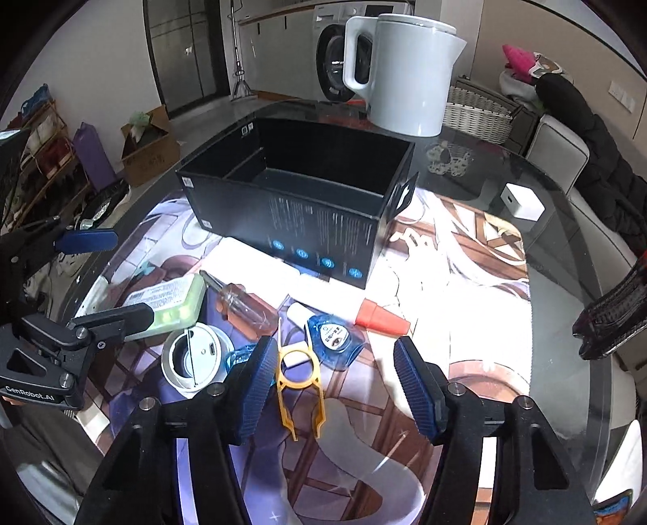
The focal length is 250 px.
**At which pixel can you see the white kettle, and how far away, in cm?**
<404, 73>, 27.5 centimeters

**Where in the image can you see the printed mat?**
<445, 307>

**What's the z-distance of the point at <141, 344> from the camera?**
Approximately 15.6 centimeters.

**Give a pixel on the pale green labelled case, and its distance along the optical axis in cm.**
<170, 303>, 14.3 centimeters

